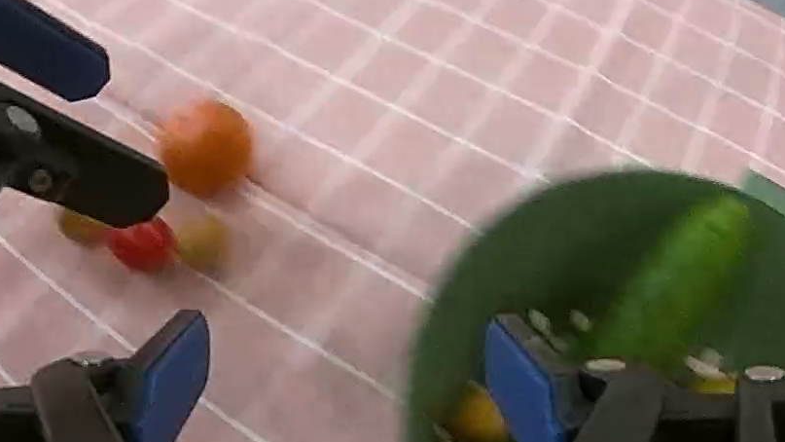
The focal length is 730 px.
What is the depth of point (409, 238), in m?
0.340
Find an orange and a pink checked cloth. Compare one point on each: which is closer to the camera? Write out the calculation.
Orange: at (201, 142), depth ≈ 32.6 cm
Pink checked cloth: at (428, 45), depth ≈ 42.8 cm
Compare the depths: 32.6 < 42.8
Closer: orange
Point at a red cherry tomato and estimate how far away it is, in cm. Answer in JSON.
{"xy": [142, 247], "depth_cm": 30.9}
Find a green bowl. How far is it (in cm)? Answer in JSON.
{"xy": [563, 252], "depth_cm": 28.0}
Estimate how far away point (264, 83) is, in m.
0.403
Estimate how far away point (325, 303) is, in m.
0.316
